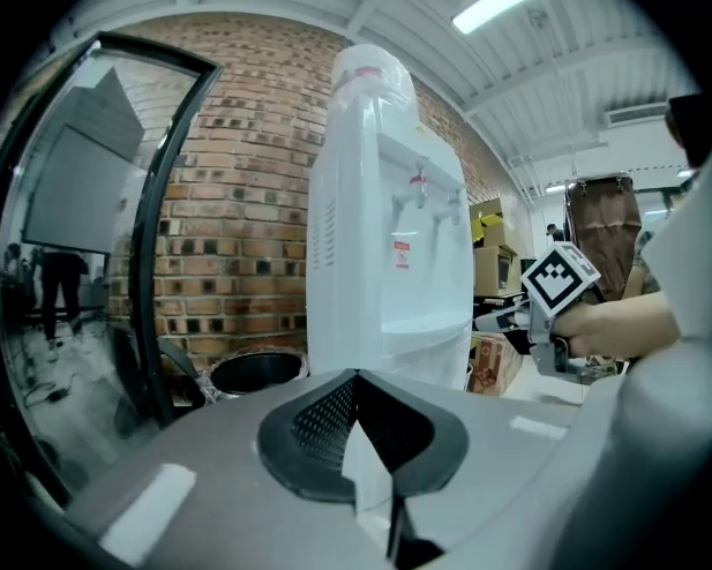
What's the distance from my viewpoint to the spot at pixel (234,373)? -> Roughly 39.9 cm
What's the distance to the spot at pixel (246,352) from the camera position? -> Roughly 45.5 cm
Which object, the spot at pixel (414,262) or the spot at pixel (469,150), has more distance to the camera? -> The spot at pixel (469,150)
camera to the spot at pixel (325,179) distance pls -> Roughly 31.6 cm
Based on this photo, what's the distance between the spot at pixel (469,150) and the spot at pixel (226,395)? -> Roughly 238.1 cm
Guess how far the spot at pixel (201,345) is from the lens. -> Roughly 41.0 cm
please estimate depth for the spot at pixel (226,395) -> Roughly 25.8 cm
